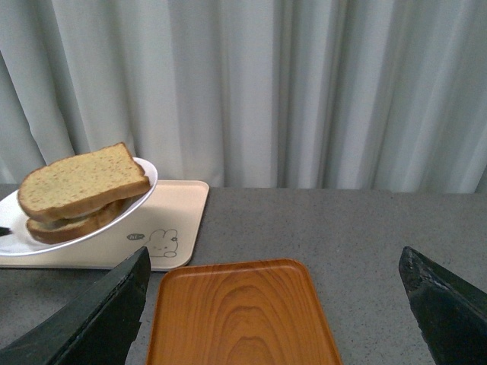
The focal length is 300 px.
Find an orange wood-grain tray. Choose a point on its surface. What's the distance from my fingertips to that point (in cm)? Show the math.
Where the fingertips would meet: at (267, 254), depth ≈ 10.0 cm
Orange wood-grain tray: at (249, 313), depth ≈ 39.9 cm
Ahead = object depth - fingertip depth = 39.9 - 10.0 = 29.9 cm
Right of the fingertips ≈ -0.1 cm
Down from the fingertips ≈ 14.6 cm
Straight-line distance = sqrt(ahead^2 + right^2 + down^2) = sqrt(29.9^2 + (-0.1)^2 + 14.6^2) = 33.3 cm
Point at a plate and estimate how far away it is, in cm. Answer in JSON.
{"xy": [19, 243], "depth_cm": 36.2}
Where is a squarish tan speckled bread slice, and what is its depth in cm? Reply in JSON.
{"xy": [66, 189], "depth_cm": 35.3}
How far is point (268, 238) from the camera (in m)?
0.535
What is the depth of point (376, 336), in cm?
37.4
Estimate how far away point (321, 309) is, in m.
0.396
